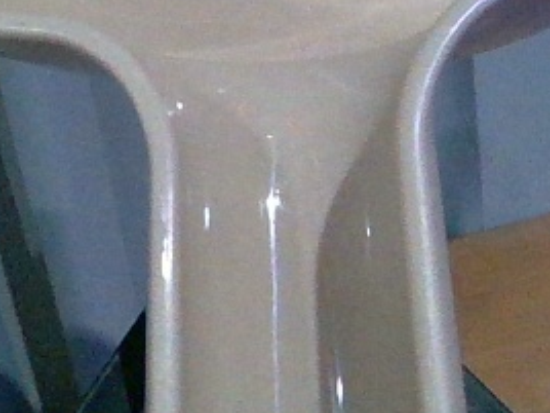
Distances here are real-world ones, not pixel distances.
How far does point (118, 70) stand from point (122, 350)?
0.097ft

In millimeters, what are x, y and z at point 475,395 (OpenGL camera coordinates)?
(20, -19, -85)

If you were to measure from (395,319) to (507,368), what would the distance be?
54.0cm

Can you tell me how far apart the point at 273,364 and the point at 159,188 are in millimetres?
21

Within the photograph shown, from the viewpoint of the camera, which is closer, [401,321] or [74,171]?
[401,321]

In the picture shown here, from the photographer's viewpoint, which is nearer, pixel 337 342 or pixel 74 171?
pixel 337 342

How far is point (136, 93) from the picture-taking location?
0.080m

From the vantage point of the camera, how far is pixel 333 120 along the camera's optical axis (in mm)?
95

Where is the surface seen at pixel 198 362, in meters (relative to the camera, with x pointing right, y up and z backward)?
(-0.007, -0.015, -0.079)

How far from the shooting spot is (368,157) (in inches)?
3.26

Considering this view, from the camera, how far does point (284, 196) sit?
0.092 m

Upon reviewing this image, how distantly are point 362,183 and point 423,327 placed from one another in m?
0.018

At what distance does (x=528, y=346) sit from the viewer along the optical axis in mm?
606

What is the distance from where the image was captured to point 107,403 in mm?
78

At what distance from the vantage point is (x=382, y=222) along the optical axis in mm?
78

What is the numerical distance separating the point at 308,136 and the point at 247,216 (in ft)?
0.043

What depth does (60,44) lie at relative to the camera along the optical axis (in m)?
0.085

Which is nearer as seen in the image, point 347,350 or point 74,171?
point 347,350

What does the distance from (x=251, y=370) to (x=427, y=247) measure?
0.022m

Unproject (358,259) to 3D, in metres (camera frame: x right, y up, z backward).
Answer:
(0.008, -0.005, -0.083)

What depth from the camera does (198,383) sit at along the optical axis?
7.8 centimetres
